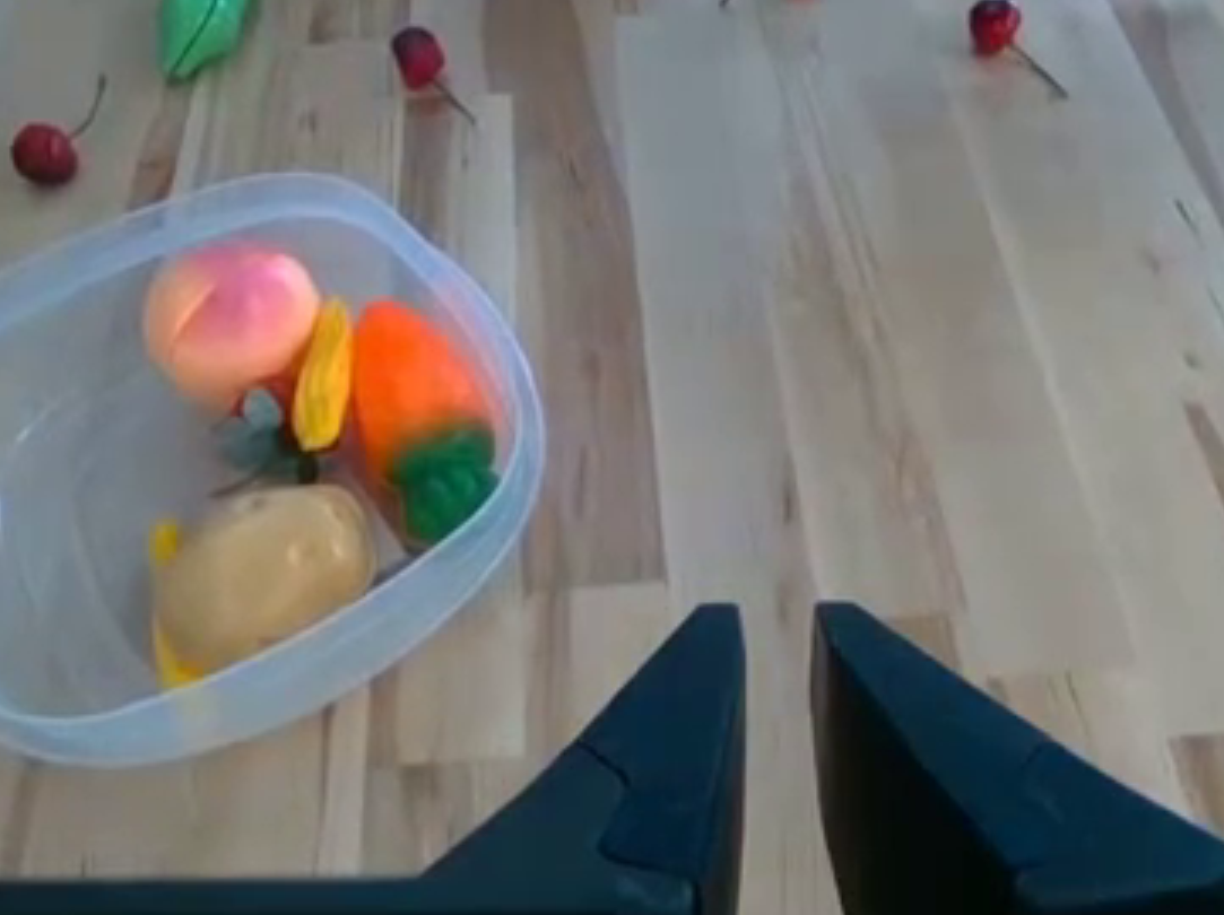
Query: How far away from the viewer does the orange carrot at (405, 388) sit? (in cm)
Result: Somewhere near 32.4 centimeters.
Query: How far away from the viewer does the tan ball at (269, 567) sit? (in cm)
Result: Somewhere near 28.4 centimeters.
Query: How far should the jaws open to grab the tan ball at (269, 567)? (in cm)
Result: roughly 4.0 centimeters
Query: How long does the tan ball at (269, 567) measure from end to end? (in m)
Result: close to 0.059 meters
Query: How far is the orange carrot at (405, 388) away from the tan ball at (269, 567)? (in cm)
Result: Looks like 6.9 centimeters.
